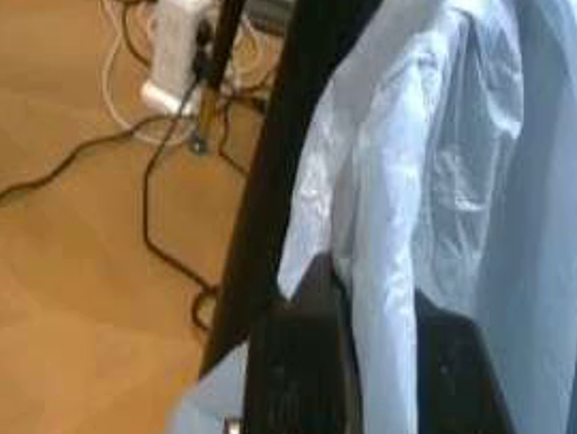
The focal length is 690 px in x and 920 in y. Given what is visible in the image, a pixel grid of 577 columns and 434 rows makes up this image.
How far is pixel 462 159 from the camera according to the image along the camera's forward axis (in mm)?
136

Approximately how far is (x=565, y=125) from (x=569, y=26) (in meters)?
0.014

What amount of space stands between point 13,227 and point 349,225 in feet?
2.974

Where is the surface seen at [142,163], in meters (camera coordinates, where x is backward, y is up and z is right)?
(-1.125, 0.062, -0.232)

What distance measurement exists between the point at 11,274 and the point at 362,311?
86.5 centimetres

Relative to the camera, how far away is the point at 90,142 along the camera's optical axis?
3.688ft

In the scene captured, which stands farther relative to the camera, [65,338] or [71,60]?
[71,60]

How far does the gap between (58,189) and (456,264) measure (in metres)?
0.963

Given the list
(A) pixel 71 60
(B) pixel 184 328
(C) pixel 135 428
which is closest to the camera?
(C) pixel 135 428

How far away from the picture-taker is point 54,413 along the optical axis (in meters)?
0.766

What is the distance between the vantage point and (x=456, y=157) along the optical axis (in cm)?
13.5

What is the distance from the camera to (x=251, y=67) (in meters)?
1.440

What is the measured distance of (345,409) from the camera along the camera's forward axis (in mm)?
98

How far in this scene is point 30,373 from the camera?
79.6 cm

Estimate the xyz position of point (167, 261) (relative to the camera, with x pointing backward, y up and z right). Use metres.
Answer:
(-0.984, -0.050, -0.168)

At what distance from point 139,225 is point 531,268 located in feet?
3.005

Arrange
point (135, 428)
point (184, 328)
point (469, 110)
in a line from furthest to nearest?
point (184, 328), point (135, 428), point (469, 110)

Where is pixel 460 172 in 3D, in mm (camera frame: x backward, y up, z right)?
(-136, 6, 34)

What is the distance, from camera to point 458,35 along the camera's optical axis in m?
0.129

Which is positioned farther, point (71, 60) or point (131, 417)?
point (71, 60)

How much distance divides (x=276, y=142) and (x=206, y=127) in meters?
0.823

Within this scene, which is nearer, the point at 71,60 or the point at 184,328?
the point at 184,328

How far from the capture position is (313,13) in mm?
355
